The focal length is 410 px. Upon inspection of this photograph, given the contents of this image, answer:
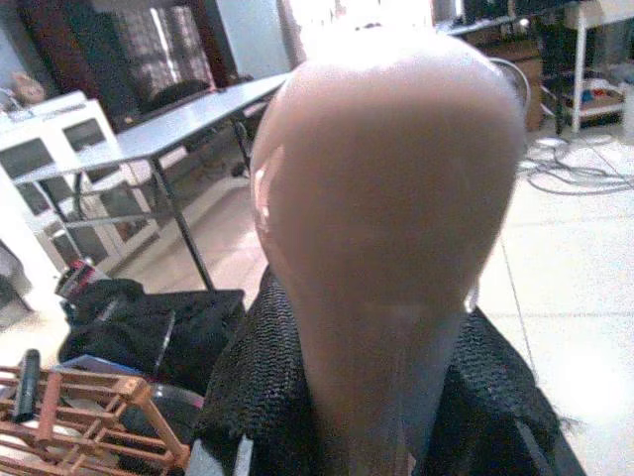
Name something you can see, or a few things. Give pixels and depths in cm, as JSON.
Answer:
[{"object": "broom handle", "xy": [381, 228], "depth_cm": 5.8}]

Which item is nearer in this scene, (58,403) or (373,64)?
(373,64)

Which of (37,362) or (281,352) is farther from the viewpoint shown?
(37,362)

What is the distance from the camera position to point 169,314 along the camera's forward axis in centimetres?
102.8

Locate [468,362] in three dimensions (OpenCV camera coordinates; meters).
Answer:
(0.023, 0.019, 0.062)

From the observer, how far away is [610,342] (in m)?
1.015

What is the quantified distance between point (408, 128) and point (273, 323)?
0.118 feet

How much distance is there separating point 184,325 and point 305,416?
1018 millimetres

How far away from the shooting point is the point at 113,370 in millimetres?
885

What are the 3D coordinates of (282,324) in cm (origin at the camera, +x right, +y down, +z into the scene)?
(-0.6, 1.3, 6.4)

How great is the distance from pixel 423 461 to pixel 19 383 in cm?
86.0

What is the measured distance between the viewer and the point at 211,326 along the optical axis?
101.3cm

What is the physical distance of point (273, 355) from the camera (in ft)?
0.200

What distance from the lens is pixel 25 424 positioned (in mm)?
650

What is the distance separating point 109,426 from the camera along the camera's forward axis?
2.074 feet

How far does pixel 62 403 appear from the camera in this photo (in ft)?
2.294

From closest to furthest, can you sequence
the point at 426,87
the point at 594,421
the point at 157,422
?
1. the point at 426,87
2. the point at 157,422
3. the point at 594,421

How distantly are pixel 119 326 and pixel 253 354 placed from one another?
1.060 metres
